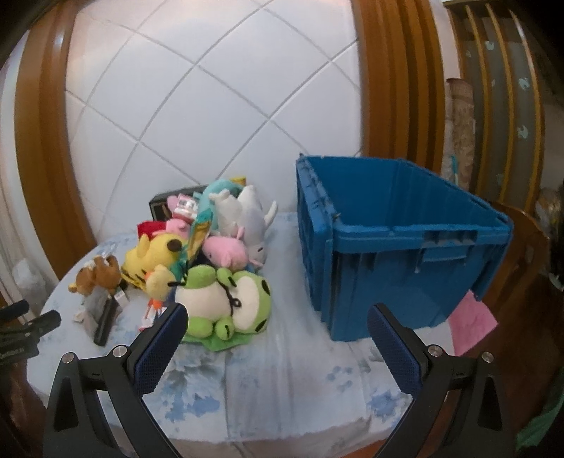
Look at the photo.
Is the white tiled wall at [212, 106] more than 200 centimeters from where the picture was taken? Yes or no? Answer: no
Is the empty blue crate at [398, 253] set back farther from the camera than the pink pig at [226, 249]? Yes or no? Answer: no
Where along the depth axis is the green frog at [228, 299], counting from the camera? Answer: 40.2 centimeters
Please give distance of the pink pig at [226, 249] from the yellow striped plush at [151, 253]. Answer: 24.4 centimeters
